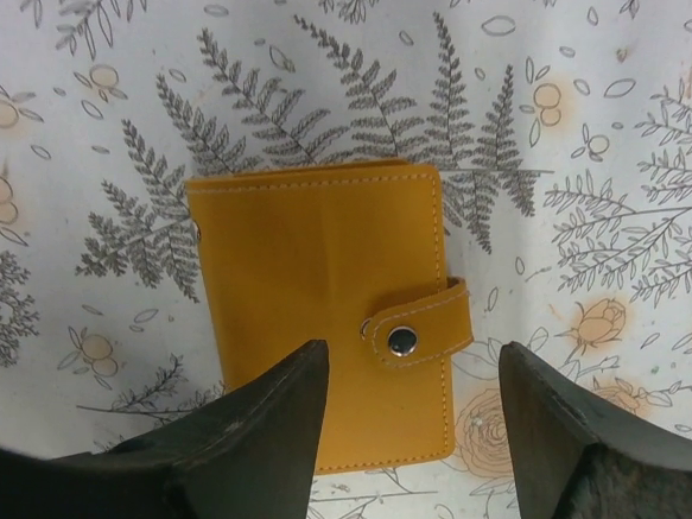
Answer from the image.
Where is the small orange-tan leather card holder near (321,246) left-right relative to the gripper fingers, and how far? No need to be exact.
left 1 in
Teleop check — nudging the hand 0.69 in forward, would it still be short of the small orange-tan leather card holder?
yes
